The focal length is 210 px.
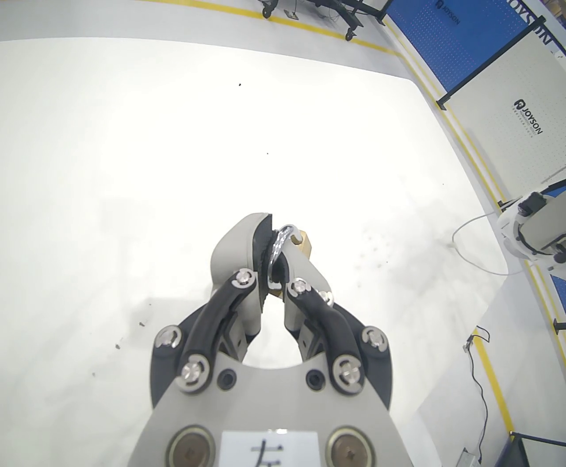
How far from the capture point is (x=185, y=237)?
0.213m

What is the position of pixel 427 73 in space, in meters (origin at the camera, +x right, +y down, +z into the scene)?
(1.878, -1.971, 2.412)

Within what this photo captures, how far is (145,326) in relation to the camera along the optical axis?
180 mm

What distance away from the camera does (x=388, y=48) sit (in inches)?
91.46

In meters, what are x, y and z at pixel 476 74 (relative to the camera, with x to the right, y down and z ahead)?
(2.165, -1.714, 2.026)

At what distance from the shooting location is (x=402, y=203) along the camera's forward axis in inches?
14.81

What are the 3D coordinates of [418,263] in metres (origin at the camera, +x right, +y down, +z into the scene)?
(0.243, 0.049, 0.350)

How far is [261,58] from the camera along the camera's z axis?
0.333 meters

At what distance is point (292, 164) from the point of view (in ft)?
0.972

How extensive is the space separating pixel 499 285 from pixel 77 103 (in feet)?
2.703

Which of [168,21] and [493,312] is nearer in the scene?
[168,21]

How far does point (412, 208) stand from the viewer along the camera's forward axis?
386 millimetres

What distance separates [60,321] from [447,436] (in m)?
1.860

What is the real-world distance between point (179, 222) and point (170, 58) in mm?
226

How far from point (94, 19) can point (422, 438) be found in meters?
2.945

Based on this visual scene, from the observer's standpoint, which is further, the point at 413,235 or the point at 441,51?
the point at 441,51

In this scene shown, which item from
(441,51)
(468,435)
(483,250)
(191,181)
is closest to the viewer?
(191,181)

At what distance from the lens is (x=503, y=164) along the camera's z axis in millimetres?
2083

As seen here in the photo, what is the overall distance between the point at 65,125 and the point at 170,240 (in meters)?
0.154

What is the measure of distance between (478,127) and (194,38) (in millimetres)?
2940

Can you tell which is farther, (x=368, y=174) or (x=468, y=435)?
(x=468, y=435)

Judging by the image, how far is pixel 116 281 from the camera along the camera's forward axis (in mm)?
179

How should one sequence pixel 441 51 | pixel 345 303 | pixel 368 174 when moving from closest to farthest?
pixel 345 303, pixel 368 174, pixel 441 51
